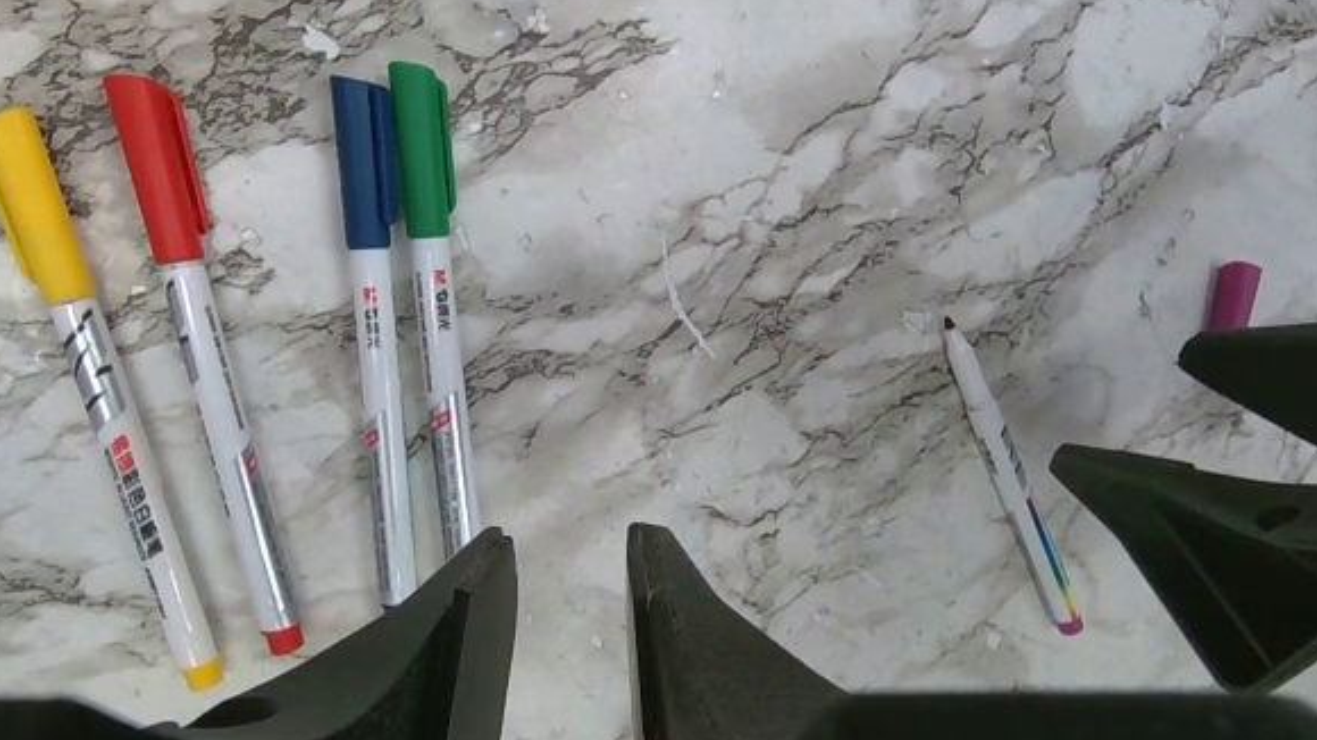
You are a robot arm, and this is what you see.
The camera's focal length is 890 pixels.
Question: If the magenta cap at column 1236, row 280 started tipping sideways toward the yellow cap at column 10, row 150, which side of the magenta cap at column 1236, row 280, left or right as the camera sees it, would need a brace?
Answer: Left

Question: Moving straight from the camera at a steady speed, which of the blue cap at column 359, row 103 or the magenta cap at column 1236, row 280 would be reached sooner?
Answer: The blue cap

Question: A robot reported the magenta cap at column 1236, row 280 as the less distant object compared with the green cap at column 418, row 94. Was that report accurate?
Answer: No

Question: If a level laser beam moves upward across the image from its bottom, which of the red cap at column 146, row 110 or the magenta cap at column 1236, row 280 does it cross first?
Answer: The magenta cap

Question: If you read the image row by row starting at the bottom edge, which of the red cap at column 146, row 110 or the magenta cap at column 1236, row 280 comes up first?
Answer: The magenta cap

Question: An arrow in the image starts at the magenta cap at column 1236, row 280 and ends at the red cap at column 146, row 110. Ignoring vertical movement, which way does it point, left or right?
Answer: Left

